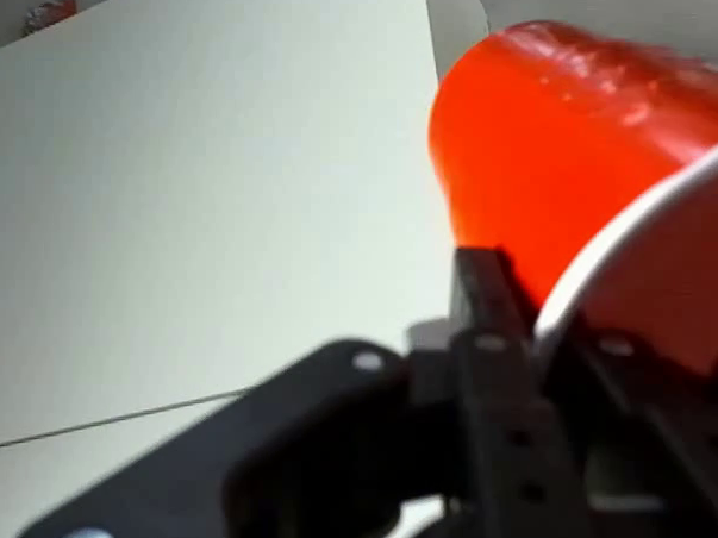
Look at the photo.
Estimate how far from the lens the surface at [510, 520] is. In mm, please.
85 mm

how far is it the surface at [231, 249] to the surface at [489, 482]
In mm, please.
800 mm

Assess if the surface at [231, 450] is at a larger distance from the camera than the surface at [231, 249].
no

how much further back is the surface at [4, 163] compared to the surface at [655, 408]
In mm, please.
946 mm

Where along the depth axis is the surface at [544, 532], counting from the camera, in mm?
84 mm

How far apart are the surface at [510, 520] and the surface at [4, 163] in real space, point to point, in mm?
1080 mm

